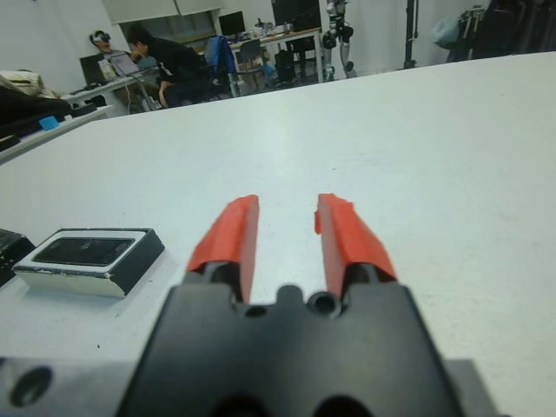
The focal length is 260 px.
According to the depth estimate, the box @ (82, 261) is 18.4 cm from the camera.
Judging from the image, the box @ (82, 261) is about 10.8 cm long.
